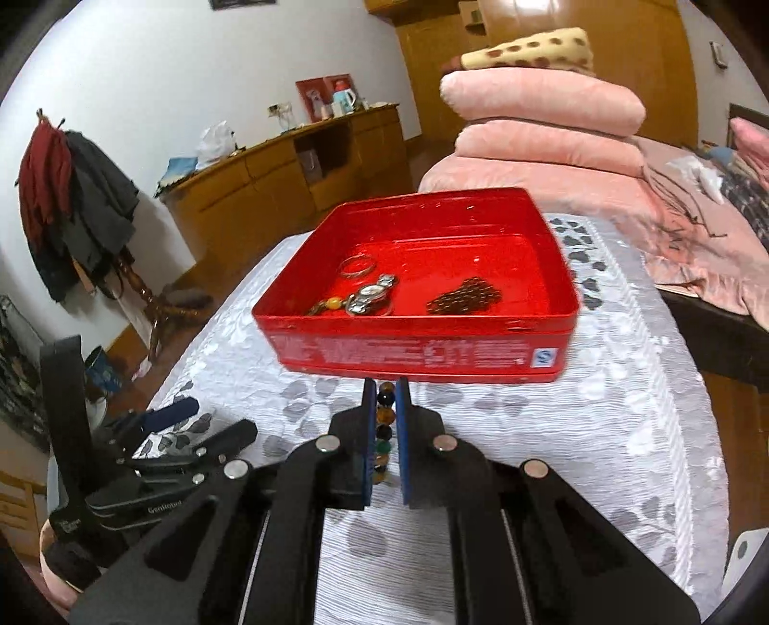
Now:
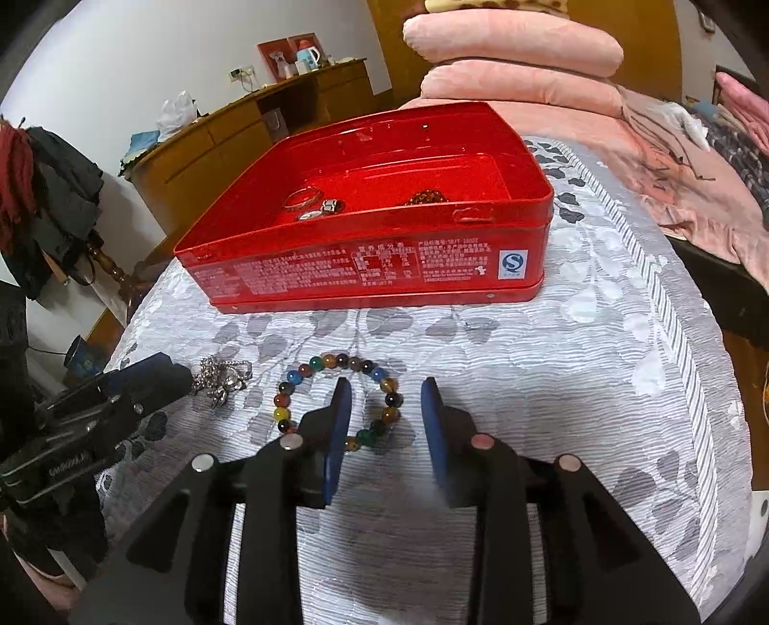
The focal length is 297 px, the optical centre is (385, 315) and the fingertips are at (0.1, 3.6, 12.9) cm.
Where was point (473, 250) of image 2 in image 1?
[516, 348]
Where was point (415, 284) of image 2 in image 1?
[468, 369]
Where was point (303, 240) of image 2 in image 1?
[384, 330]
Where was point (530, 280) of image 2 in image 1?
[555, 368]
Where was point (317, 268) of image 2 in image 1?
[392, 351]
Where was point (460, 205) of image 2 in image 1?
[511, 318]
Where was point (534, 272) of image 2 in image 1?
[559, 362]
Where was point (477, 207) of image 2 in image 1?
[523, 320]
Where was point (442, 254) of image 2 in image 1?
[492, 349]
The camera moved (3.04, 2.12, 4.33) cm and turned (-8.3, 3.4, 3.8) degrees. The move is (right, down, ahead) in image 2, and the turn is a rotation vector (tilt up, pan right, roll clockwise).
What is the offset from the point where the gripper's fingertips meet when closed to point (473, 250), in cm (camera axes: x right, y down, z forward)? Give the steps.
Same point in image 1: (516, 348)
Lens distortion: too large to triangulate
Depth ~ 13.7 cm
Right of the camera ~ 4.3 cm
Down from the camera ~ -3.2 cm
From the fingertips = (right, down, depth) - fingertips = (4.3, -3.2, 13.7) - (0.1, 3.6, 12.9) = (4.2, -6.8, 0.8) cm
Between the fingers? no
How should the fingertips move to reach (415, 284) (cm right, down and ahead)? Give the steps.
Same point in image 1: (468, 369)
Lens distortion: too large to triangulate
Depth ~ 16.1 cm
Right of the camera = (x - centre x) * depth / focal length = (415 - 385) * 16.1 / 297 = 1.6 cm
Down from the camera = (y - centre y) * depth / focal length = (284 - 315) * 16.1 / 297 = -1.7 cm
From the fingertips = (right, down, depth) - fingertips = (1.6, -1.7, 16.1) - (0.1, 3.6, 12.9) = (1.5, -5.3, 3.2) cm
Between the fingers? no
